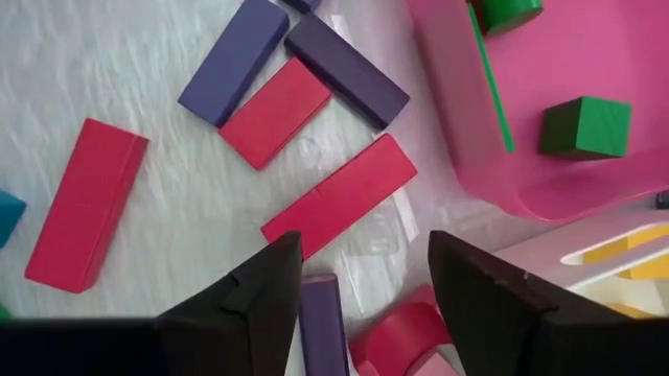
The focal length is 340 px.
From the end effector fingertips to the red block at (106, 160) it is one hundred fifty-three millimetres.
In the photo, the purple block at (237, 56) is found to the left of the gripper.
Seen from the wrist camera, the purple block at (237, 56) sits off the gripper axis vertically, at fifty-seven millimetres up.
